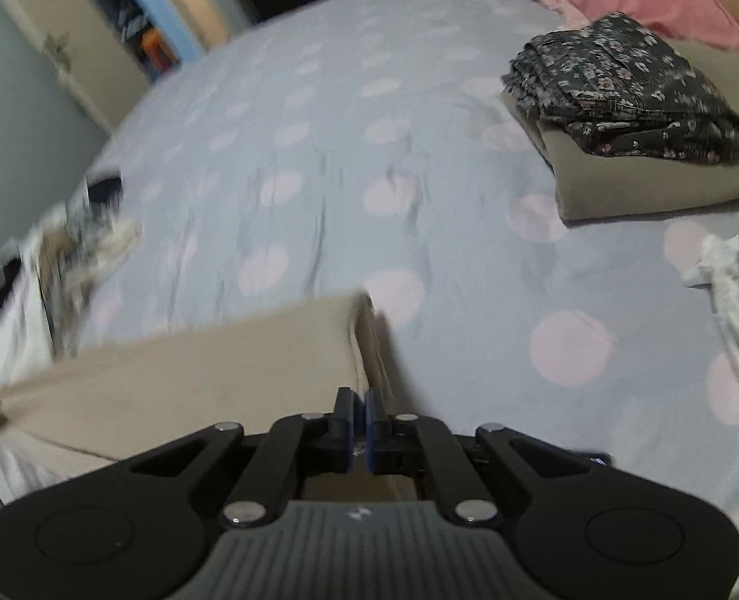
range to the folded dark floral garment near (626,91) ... 30.9cm.
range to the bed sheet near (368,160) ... 51.2cm.
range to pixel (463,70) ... 57.3cm.
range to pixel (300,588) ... 4.1cm.
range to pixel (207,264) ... 50.6cm.
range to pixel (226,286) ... 46.9cm.
